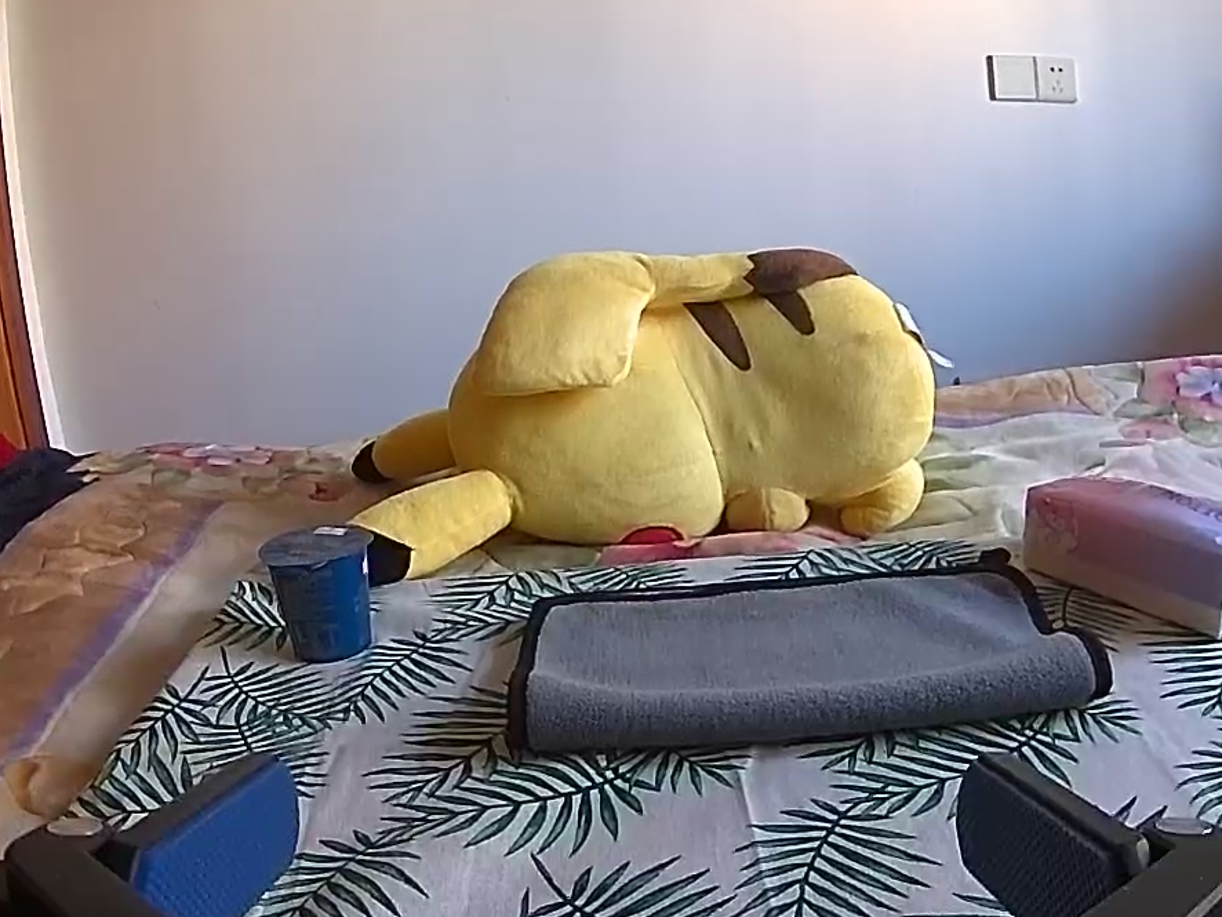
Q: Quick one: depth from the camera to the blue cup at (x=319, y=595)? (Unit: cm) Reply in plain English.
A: The range from the camera to the blue cup at (x=319, y=595) is 56.7 centimetres.
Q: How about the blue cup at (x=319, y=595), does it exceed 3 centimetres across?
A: yes
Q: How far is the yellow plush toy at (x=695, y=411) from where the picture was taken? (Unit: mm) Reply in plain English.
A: Seen from the camera, the yellow plush toy at (x=695, y=411) lies at a depth of 775 millimetres.
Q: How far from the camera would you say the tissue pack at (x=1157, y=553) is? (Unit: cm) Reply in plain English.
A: From where the picture was taken, the tissue pack at (x=1157, y=553) is about 54.8 centimetres away.
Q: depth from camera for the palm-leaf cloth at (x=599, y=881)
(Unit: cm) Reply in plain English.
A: The depth of the palm-leaf cloth at (x=599, y=881) is 38.2 centimetres.
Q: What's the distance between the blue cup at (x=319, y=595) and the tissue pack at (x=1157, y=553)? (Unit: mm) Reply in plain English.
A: Taking depth into account, the blue cup at (x=319, y=595) and the tissue pack at (x=1157, y=553) are 487 millimetres apart.
